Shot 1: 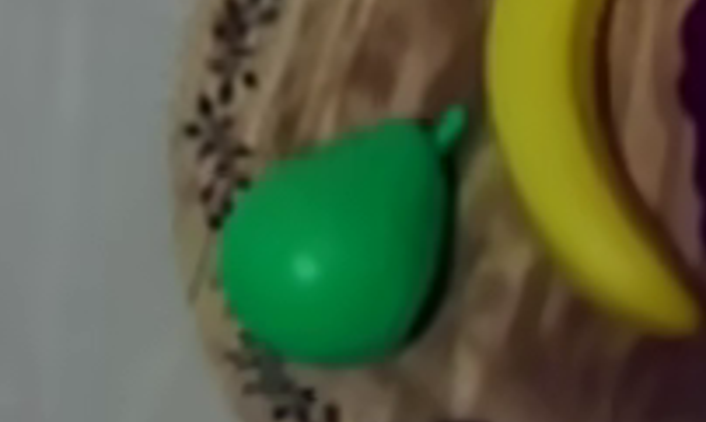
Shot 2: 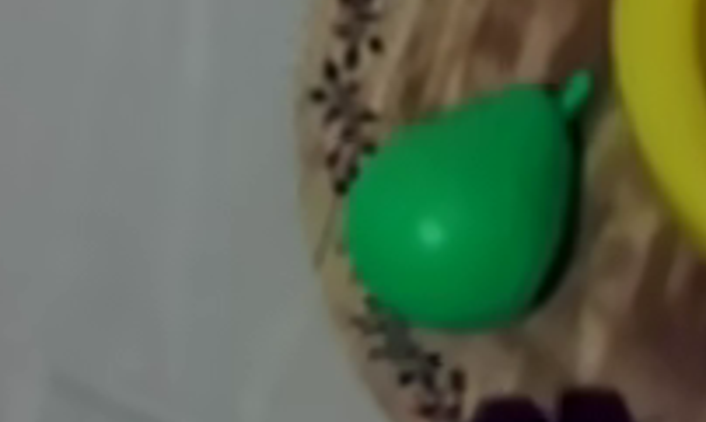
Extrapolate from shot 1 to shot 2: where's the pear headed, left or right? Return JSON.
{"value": "right"}
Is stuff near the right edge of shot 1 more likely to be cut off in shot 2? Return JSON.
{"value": "yes"}
